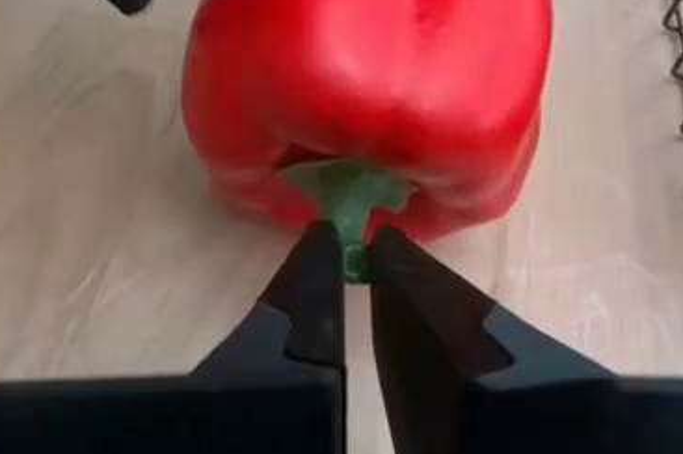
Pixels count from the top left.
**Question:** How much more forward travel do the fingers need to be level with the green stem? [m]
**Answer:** Around 0.007 metres

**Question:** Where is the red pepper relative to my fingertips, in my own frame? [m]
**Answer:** Right by 0.000 metres; up by 0.036 metres; forward by 0.003 metres

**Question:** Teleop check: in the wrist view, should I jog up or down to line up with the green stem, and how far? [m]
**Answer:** Up by 0.009 metres

